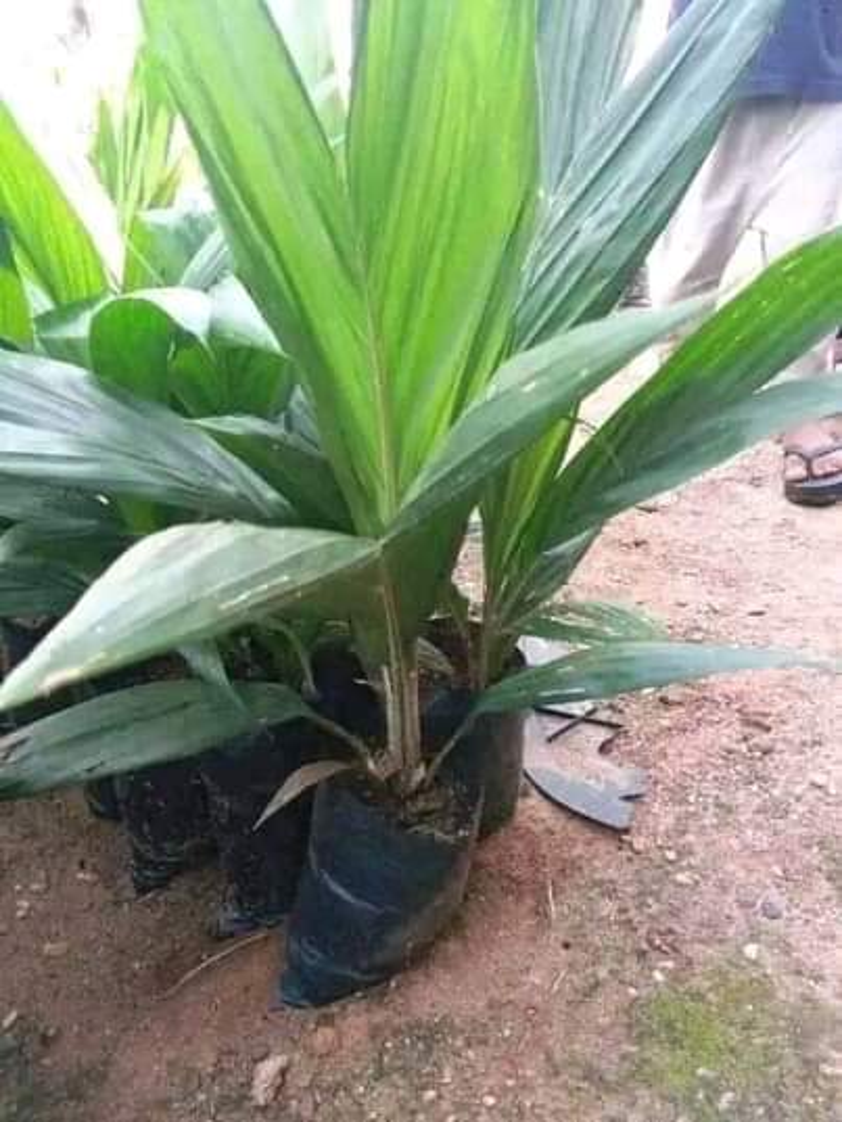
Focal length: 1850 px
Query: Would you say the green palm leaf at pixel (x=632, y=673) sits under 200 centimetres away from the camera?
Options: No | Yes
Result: Yes
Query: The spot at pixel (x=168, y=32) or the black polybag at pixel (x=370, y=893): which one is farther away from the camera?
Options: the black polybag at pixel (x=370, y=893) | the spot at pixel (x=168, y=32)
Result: the black polybag at pixel (x=370, y=893)
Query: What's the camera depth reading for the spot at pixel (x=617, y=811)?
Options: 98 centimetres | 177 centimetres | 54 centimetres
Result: 177 centimetres
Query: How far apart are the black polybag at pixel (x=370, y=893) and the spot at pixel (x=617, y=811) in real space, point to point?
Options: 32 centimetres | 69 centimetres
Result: 32 centimetres
